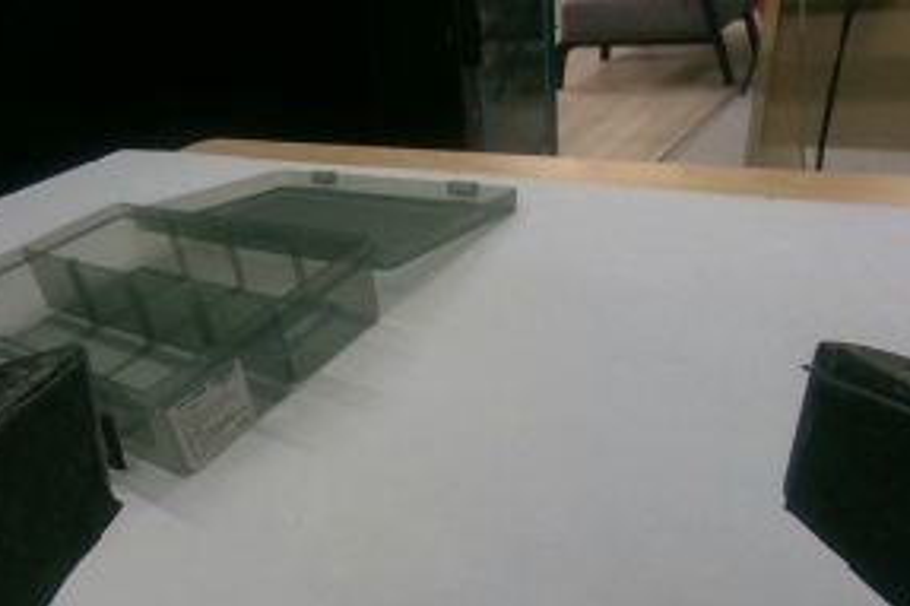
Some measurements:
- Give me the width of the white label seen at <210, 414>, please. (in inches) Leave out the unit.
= 1.2
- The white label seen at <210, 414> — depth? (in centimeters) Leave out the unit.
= 25.5
